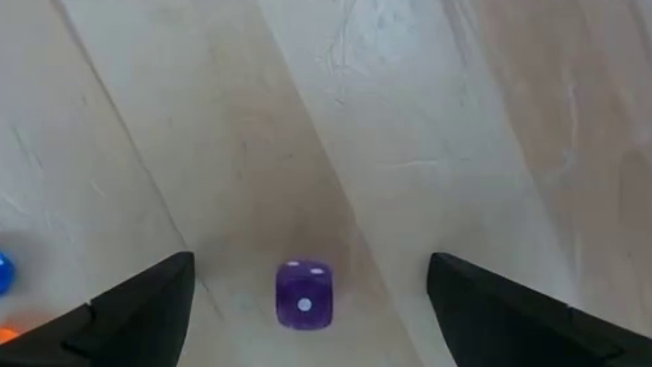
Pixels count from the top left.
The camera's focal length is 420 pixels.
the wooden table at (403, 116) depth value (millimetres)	103
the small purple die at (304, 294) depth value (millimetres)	98
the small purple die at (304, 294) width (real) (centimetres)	1.3
